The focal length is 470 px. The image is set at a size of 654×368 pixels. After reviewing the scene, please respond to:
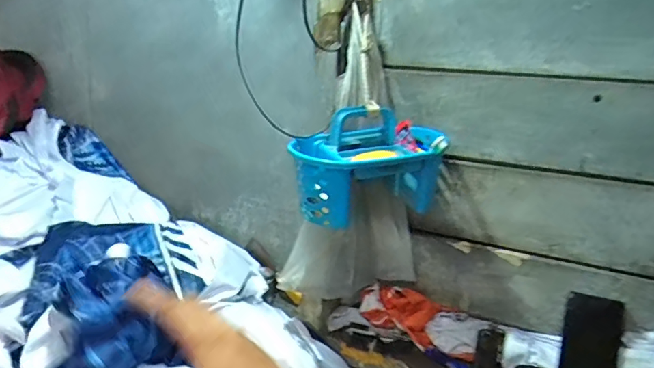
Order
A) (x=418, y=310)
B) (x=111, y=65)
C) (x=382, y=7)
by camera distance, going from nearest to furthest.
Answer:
(x=382, y=7) < (x=418, y=310) < (x=111, y=65)

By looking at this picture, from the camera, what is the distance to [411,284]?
857 mm

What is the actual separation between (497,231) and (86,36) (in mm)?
939

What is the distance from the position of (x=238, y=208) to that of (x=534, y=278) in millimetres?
562

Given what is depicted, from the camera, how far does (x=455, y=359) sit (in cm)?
79.9

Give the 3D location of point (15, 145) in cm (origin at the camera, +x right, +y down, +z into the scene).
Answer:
(-65.4, -8.1, 99.0)

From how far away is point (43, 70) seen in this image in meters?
1.105

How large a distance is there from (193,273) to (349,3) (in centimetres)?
53.1

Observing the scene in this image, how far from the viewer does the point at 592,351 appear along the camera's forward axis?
0.725m

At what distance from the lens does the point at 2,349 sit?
0.741 m

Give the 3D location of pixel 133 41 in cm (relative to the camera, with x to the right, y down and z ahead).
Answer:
(-40.4, -29.7, 98.5)

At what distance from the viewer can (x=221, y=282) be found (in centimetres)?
86.8

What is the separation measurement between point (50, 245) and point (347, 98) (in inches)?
22.16

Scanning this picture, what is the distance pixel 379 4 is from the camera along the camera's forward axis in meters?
0.758

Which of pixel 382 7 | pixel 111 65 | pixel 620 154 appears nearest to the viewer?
pixel 620 154

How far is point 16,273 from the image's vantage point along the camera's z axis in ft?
2.651

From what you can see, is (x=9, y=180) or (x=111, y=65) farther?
(x=111, y=65)

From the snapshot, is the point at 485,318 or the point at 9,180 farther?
the point at 9,180

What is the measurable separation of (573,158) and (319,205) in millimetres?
383

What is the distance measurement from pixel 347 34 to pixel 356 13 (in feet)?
0.113

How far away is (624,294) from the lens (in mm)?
701

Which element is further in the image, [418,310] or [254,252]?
[254,252]

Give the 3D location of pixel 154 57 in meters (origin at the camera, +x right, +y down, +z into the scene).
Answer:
(-0.355, -0.261, 0.971)
